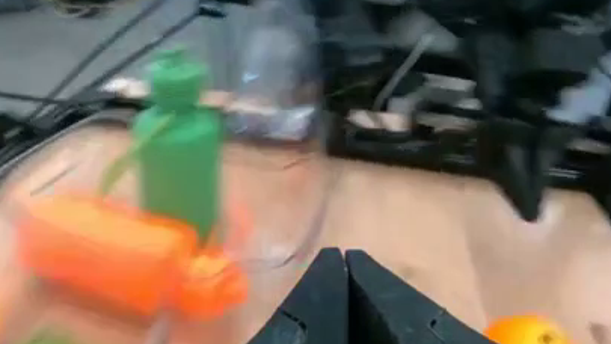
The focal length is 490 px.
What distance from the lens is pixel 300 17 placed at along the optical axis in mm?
330

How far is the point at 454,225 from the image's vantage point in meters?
0.559

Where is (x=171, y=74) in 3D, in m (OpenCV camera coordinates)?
(-0.107, -0.077, 0.388)

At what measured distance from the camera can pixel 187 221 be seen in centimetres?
43.8

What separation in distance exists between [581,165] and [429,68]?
0.369 metres

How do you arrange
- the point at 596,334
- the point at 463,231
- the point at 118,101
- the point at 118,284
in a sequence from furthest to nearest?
1. the point at 118,101
2. the point at 463,231
3. the point at 596,334
4. the point at 118,284

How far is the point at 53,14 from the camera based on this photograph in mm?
3874

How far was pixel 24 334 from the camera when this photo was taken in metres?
0.377

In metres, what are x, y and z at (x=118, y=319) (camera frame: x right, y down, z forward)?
(-0.155, 0.122, 0.399)

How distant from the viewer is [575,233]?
1.862 feet

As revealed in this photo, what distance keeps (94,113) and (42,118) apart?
70mm

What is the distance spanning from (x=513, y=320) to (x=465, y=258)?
5.58 inches

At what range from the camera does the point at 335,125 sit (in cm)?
69.2

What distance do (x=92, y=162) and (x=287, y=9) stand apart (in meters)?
0.387

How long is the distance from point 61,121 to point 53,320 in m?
0.352

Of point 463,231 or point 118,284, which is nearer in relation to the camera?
point 118,284

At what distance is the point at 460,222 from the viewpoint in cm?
56.3

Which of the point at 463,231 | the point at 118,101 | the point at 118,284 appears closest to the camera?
the point at 118,284

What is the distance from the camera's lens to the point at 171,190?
0.420m

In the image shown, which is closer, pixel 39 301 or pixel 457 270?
pixel 39 301

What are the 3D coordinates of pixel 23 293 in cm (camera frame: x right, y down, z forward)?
(-24.3, 10.4, 41.2)

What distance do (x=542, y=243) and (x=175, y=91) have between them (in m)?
0.424

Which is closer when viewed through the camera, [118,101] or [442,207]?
[442,207]
